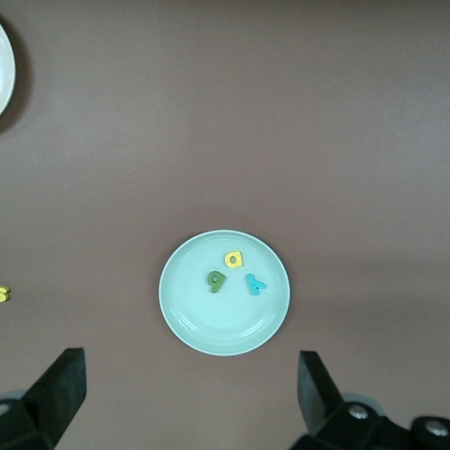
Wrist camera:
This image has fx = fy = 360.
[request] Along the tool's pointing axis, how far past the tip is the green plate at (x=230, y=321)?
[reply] 40.0 cm or so.
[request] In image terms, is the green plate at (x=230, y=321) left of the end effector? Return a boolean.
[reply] False
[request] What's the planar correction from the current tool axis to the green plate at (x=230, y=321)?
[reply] The gripper should go 3.2 cm to the right and 13.8 cm down.
